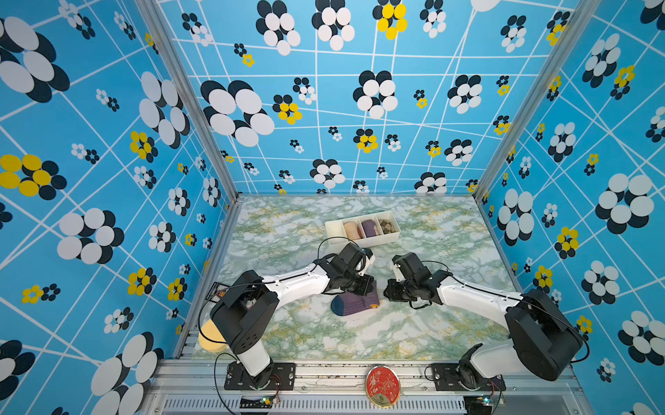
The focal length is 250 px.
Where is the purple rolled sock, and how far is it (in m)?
(368, 225), 1.050 m
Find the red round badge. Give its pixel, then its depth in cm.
(383, 386), 70.5 cm
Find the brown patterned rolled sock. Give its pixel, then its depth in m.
(386, 225), 1.048 m
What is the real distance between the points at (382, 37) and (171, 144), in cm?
74.5
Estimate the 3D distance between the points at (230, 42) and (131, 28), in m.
0.244
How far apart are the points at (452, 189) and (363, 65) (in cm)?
72.4
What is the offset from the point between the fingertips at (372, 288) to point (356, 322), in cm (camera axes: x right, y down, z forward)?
-5.3, 11.1, -0.4
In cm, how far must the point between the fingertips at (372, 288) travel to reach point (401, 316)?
14.0
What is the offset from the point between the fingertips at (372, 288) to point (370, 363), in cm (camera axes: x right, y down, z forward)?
-1.5, 21.5, -6.3
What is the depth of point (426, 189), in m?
1.248
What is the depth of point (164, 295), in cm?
81.0
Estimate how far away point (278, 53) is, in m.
0.807
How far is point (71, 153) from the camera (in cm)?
52.4
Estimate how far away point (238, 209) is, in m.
1.196
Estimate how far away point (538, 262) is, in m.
0.895
